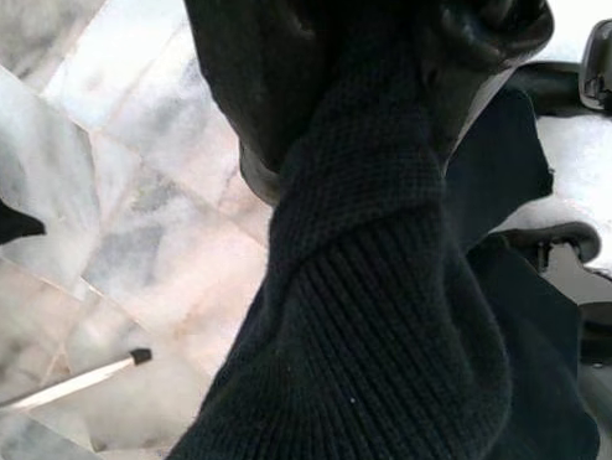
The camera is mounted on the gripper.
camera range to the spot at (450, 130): 2.6 inches.
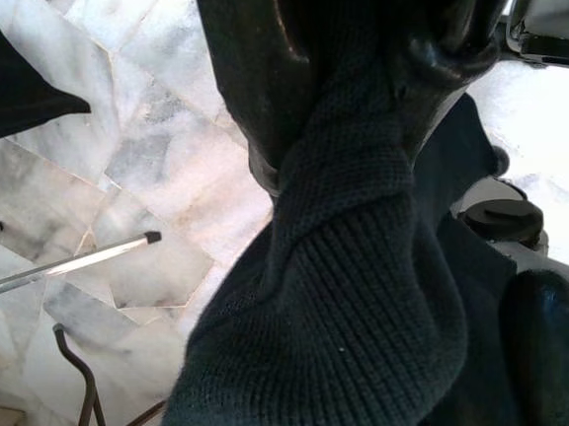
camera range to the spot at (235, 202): 32.8 inches.
